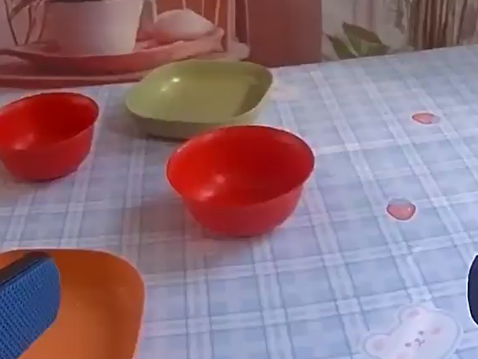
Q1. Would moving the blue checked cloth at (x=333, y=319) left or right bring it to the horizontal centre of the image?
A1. left

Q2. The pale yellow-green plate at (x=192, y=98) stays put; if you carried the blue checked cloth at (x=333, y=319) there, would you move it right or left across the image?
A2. left

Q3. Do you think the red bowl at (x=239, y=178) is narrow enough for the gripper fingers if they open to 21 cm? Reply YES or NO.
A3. YES

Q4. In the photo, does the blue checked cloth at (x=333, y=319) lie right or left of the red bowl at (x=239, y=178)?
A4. right

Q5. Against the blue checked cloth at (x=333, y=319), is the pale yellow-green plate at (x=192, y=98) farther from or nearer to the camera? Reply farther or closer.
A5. farther

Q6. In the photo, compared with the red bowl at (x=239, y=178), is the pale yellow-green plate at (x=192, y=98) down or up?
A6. up

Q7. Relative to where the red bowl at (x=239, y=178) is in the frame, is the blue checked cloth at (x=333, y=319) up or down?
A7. down

